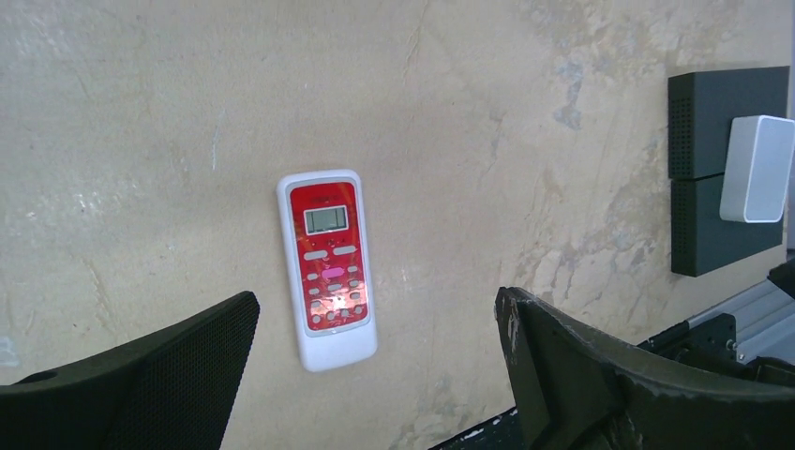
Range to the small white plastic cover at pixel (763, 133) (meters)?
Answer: Approx. 0.383 m.
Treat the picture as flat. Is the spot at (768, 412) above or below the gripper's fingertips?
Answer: Below.
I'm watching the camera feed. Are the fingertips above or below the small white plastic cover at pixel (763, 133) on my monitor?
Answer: Below.
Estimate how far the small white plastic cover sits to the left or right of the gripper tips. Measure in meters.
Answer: 0.355 m to the right.
